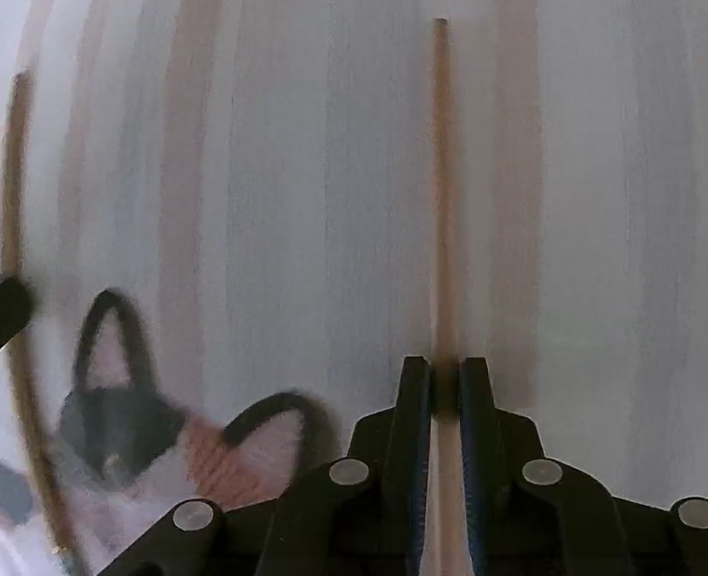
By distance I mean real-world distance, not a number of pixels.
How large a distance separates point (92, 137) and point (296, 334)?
3.50 inches

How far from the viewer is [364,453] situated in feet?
0.292

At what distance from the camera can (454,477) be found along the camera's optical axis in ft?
0.386

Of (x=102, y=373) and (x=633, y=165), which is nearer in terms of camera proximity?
(x=633, y=165)

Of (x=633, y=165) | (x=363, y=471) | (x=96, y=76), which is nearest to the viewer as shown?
(x=363, y=471)

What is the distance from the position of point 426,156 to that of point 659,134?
0.186 feet

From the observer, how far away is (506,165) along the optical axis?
0.110 metres

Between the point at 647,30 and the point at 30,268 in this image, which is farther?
the point at 30,268

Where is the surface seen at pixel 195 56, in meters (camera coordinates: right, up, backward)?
(-0.047, 0.062, -0.127)

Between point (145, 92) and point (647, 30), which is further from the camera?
point (145, 92)

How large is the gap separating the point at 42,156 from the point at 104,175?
0.033 m

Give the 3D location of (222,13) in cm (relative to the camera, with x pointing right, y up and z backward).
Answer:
(-4.0, 7.4, -12.4)

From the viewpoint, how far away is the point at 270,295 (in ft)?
0.414

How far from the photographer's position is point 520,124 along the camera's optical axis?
0.356ft

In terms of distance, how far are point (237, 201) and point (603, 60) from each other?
3.84 inches

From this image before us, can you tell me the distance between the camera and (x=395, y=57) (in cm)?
11.4

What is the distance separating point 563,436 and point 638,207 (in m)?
0.059

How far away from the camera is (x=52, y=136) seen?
5.60 inches

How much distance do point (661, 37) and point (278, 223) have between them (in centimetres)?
10.7

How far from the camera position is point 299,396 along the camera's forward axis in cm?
12.8

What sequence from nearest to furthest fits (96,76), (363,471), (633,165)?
(363,471) < (633,165) < (96,76)

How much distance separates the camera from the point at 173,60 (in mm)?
129

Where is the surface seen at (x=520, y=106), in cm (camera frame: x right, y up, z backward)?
(3.8, 4.2, -10.8)
